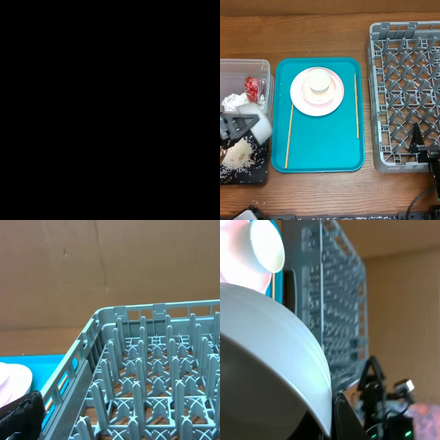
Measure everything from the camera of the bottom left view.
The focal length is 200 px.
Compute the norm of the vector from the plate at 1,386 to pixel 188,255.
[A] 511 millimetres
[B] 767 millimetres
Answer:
A
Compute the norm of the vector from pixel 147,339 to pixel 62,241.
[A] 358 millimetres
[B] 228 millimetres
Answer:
A
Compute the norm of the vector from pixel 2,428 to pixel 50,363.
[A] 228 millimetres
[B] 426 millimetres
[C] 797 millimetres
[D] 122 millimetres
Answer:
B
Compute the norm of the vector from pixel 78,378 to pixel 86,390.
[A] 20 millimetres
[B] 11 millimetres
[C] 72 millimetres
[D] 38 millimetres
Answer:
D
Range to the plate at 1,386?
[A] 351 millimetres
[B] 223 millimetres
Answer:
A
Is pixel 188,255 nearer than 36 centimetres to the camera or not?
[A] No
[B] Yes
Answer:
A
